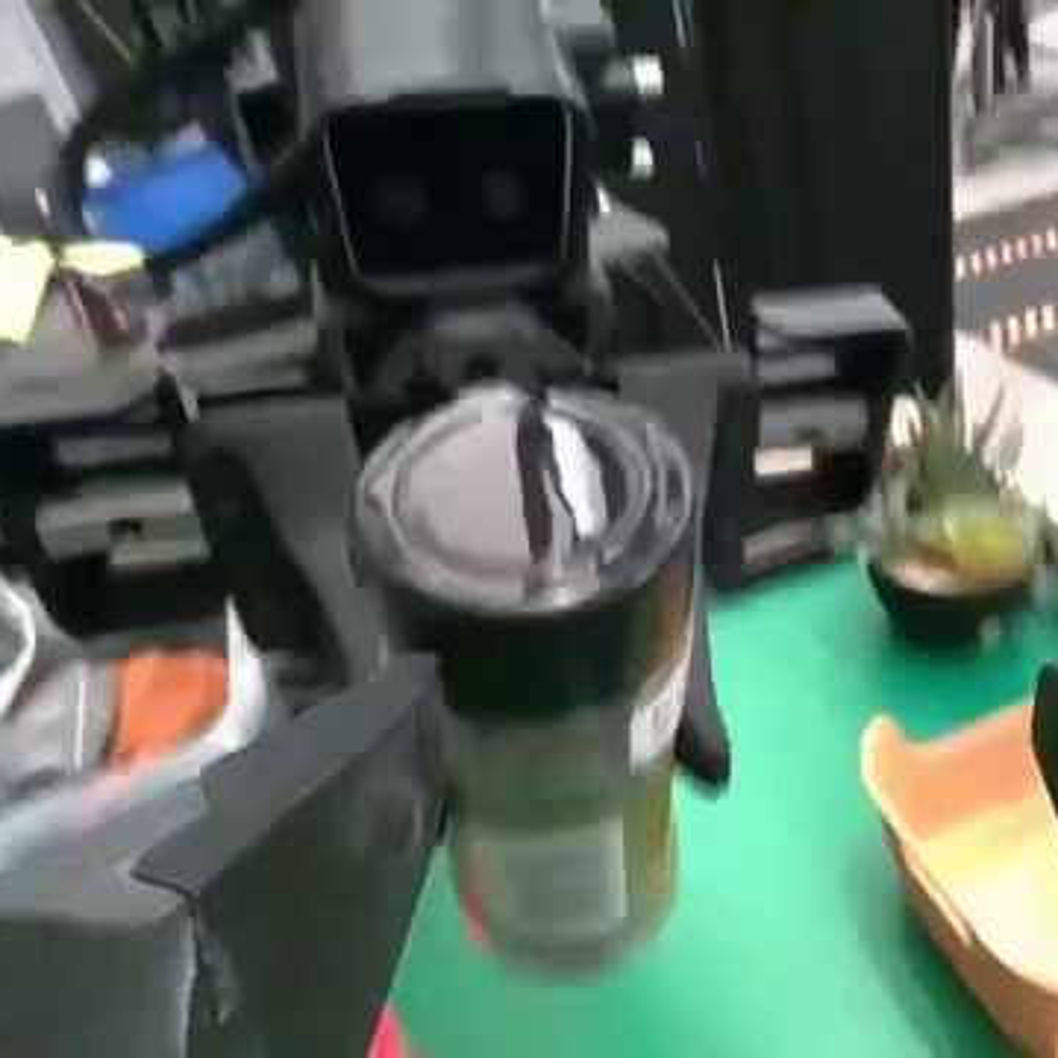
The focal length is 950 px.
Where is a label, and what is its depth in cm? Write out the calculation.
Pixel: (545, 877)
Edges: (476, 891), (625, 878)
Size in the image = √((625 − 476)² + (891 − 878)²) = 150 px
Real size ≈ 2.3 cm
Distance from the camera = focal length × real size ÷ size in the image = 950 × 2.3 ÷ 150 = 14.6 cm
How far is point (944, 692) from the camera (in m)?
0.542
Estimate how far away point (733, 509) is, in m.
0.183
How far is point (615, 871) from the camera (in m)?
0.142
